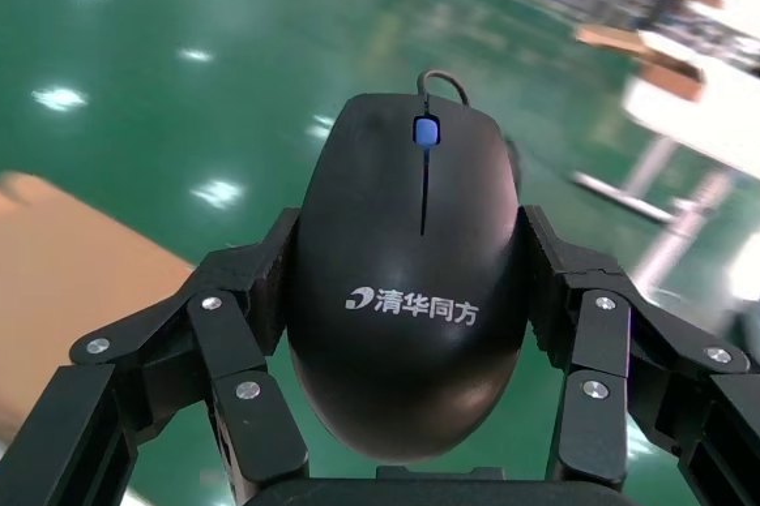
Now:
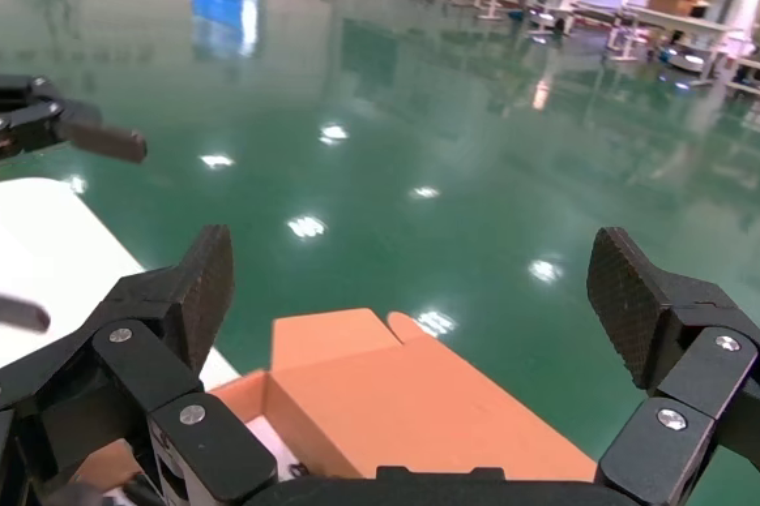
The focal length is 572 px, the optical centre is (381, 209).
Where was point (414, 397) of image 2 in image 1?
[77, 266]
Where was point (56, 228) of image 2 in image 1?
out of view
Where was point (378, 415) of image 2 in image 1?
[26, 291]
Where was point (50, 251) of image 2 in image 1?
out of view
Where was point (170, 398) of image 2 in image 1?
on the gripper
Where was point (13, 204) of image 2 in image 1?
out of view
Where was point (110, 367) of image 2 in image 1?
on the gripper
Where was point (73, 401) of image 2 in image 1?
on the gripper
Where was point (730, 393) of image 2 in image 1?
on the gripper
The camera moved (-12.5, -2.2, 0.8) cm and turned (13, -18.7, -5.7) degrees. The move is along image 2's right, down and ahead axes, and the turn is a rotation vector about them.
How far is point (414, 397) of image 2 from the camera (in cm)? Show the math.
In image 1: (77, 266)
Lens distortion: small
Corrected for the turn = (77, 266) rotated by (-13, 18.7, 5.7) degrees = (270, 369)
Parallax in x = 270 - 414 = -144 px
Pixels from centre = 270 - 381 = -111 px
Depth = (focal length * move right - pixels from centre * move ahead) / parallax = (572 * (-12.5) - (-111) * 0.8) / (-144) = (-7150 - (-88.8)) / (-144) = -7061.2 / (-144) = 49.0 cm
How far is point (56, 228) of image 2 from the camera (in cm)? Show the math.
In image 1: out of view, so can't triangulate
Depth by eye: about 66.7 cm
